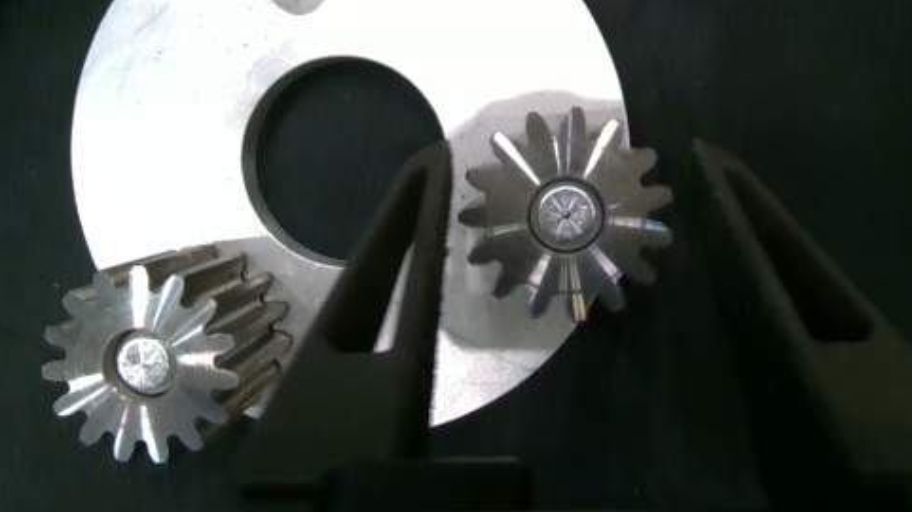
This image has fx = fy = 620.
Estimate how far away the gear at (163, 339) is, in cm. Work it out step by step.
Real size ~ 3.9 cm
Edge pixels: (138, 263), (200, 446)
Apparent size = sqrt((200 - 138)**2 + (446 - 263)**2) = 193 px
Distance from the camera = focal length * real size / apparent size = 620 * 3.9 / 193 = 12.5 cm
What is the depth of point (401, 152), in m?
0.151
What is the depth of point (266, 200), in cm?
15.4
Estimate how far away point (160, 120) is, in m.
0.147
